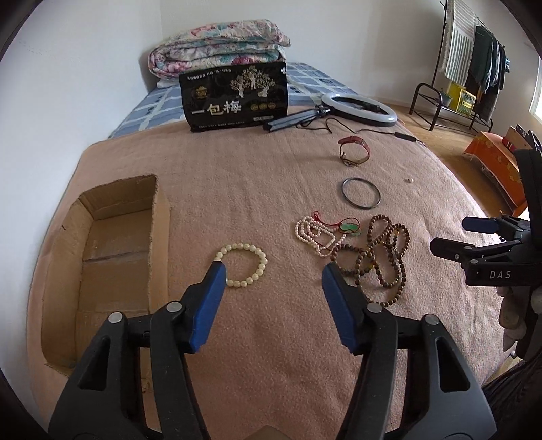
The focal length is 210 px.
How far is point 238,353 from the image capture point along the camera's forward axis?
17.2 cm

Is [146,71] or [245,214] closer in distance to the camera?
[245,214]

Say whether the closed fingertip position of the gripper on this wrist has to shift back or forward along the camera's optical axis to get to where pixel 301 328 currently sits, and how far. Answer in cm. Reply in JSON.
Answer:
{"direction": "forward", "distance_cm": 5.9}

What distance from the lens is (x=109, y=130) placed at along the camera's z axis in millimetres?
539

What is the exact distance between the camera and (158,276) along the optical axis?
0.598ft

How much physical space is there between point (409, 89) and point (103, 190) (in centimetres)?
244.9

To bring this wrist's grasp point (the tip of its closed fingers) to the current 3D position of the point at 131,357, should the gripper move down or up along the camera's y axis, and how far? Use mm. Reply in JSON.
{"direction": "down", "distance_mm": 19}

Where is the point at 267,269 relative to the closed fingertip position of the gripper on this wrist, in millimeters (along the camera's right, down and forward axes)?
(-5, 30, 104)

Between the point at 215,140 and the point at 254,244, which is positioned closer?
the point at 254,244

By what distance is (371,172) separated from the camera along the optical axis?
35.6 cm

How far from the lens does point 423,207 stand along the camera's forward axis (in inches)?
11.71

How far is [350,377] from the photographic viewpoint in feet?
0.492

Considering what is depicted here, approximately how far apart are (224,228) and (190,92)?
0.326 meters

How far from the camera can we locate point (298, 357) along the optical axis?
0.169 meters

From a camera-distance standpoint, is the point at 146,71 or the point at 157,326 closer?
the point at 157,326

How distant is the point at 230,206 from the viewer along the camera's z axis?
296 millimetres

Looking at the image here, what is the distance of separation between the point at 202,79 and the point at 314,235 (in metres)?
0.389

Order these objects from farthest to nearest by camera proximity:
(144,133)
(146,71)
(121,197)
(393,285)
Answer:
(146,71), (144,133), (121,197), (393,285)

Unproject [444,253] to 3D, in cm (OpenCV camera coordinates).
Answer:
(16.3, 3.8, 14.5)

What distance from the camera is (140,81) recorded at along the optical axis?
2.409 feet

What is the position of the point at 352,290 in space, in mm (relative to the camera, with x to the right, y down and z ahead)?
(36, 35, 84)

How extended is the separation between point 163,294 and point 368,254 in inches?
9.60

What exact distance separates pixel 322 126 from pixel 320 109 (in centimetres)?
6.2

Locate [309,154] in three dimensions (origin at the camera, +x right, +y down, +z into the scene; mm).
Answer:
(72, -115, 388)

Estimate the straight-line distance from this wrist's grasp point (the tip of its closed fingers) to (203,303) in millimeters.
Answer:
60

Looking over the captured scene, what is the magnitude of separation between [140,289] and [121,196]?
0.476 feet

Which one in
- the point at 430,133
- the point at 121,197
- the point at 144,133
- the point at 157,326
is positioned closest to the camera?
the point at 157,326
